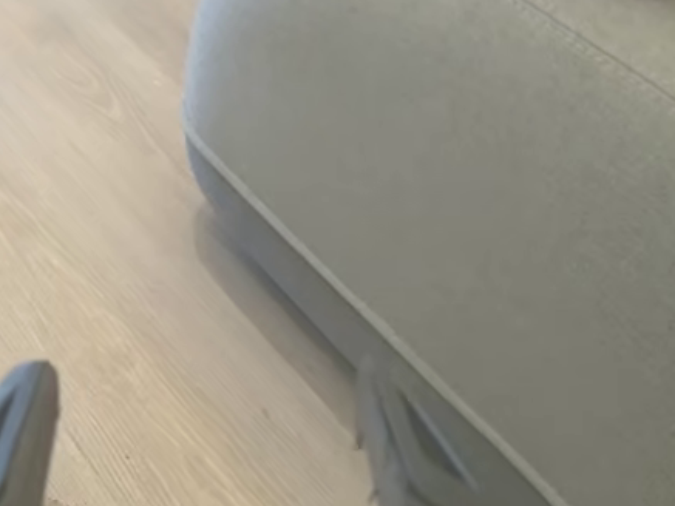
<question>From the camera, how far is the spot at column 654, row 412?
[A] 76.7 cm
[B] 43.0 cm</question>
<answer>[B] 43.0 cm</answer>
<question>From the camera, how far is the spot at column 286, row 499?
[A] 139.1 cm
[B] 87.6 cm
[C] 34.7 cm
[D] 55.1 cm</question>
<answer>[D] 55.1 cm</answer>
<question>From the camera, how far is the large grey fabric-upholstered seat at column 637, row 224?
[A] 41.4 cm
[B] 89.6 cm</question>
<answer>[A] 41.4 cm</answer>
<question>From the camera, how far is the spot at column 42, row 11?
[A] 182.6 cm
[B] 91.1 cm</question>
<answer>[B] 91.1 cm</answer>
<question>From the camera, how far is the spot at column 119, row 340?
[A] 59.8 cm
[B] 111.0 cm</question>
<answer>[A] 59.8 cm</answer>
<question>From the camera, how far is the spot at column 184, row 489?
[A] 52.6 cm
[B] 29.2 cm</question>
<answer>[A] 52.6 cm</answer>
